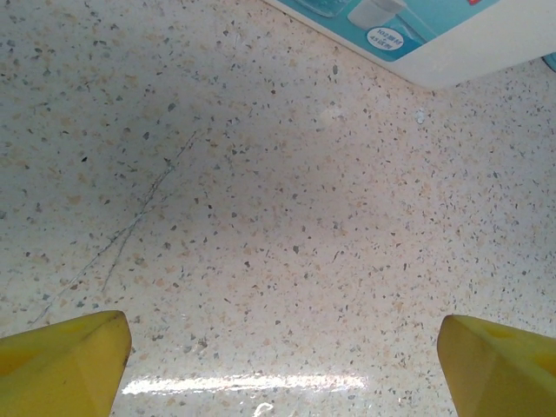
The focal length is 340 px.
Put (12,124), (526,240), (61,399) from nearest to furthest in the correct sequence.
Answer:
(61,399) < (12,124) < (526,240)

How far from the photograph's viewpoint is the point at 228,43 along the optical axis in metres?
0.17

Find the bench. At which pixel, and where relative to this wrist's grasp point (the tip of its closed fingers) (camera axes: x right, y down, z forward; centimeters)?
(261, 218), offset (-1.0, -2.9, 8.5)

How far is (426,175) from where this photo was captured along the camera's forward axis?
21.4 centimetres

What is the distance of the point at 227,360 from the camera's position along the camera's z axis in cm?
17.1

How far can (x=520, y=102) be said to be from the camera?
0.792ft

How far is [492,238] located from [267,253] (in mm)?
161

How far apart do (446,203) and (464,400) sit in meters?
0.16

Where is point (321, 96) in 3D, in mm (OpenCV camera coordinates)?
(24, -63, 191)

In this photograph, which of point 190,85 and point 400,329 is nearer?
point 190,85

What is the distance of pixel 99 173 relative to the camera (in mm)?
154

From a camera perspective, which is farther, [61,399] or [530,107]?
[530,107]

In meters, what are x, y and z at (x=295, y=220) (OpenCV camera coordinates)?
(0.010, 0.007, 0.184)

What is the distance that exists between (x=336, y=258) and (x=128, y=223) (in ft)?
0.36

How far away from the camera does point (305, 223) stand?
186 millimetres

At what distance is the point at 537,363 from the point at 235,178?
0.453 feet

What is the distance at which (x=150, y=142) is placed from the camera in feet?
0.53

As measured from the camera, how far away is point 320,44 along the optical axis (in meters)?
0.19
